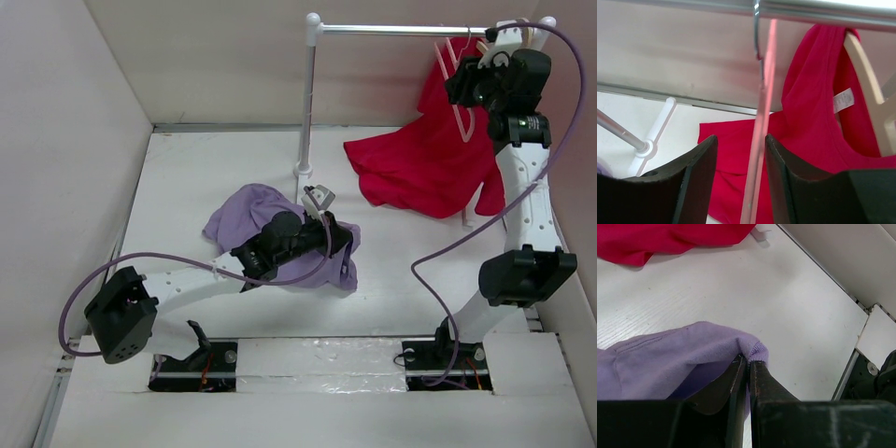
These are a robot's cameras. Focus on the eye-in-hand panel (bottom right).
Along the viewing axis, the surface at (840, 347) lies beyond the surface at (665, 236) by 0.107 m.
Along the viewing axis, the surface at (845, 301) lies beyond the surface at (836, 382) by 0.122 m.
Along the viewing axis, the surface at (893, 280) lies beyond the surface at (771, 377) by 0.452 m.
Looking through the camera, the surface at (684, 267) is about 0.408 m away.
Measured point to point, the surface at (771, 377) and the surface at (845, 301) are 0.528 m apart.
